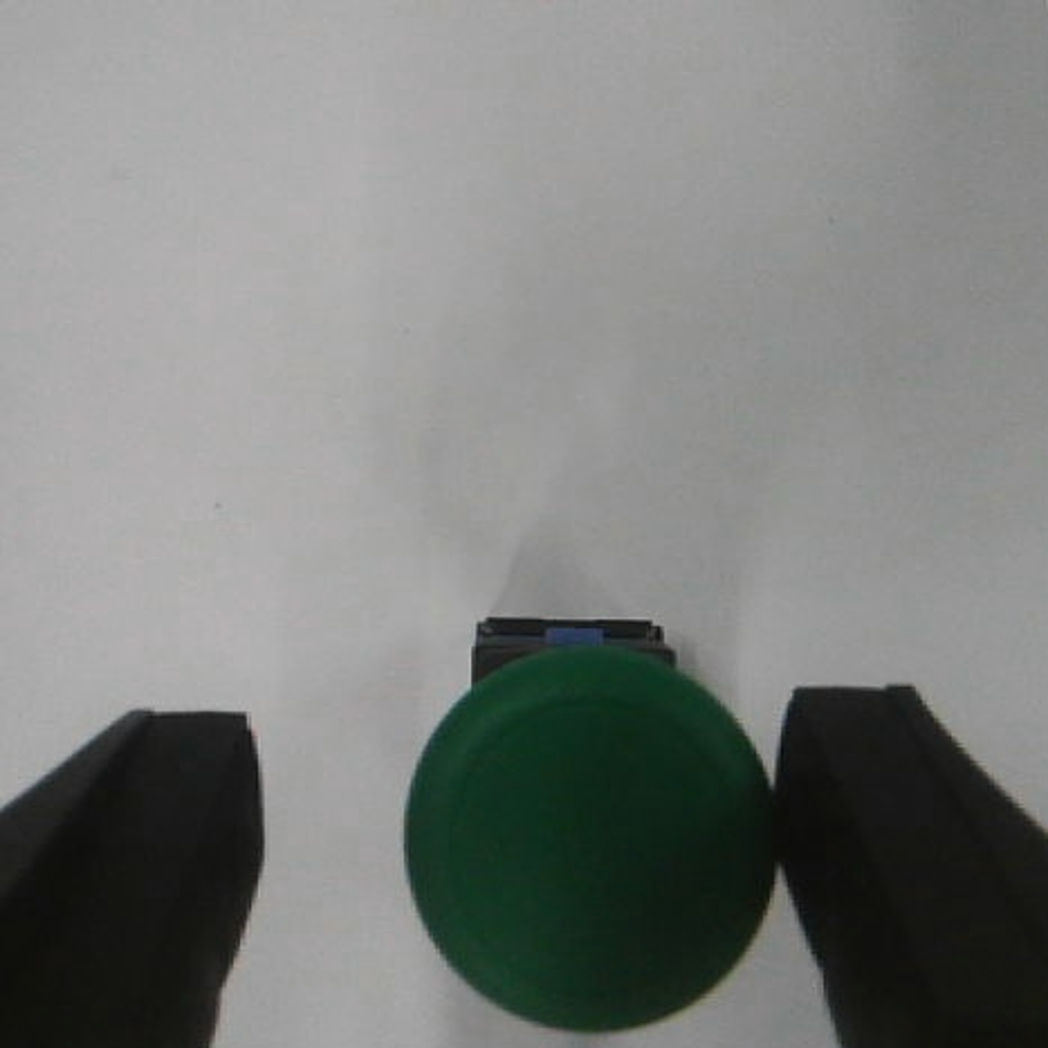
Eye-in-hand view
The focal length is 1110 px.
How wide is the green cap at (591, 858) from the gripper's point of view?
Around 3.8 centimeters
